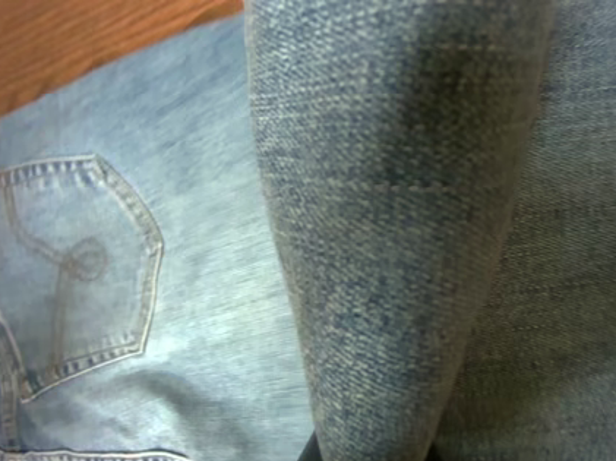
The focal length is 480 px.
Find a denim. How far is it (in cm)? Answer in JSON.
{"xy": [104, 370], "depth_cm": 28.5}
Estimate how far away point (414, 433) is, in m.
0.076
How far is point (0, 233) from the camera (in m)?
0.305
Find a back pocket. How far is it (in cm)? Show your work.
Position in the image: (66, 243)
Endpoints: (24, 166), (106, 361)
Size in the image = √((106 - 24)² + (361 - 166)²) = 212 px
Physical size ≈ 12.8 cm
Depth = focal length · physical size / size in the image = 480 · 12.8 / 212 = 29.0 cm
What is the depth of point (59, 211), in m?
0.273
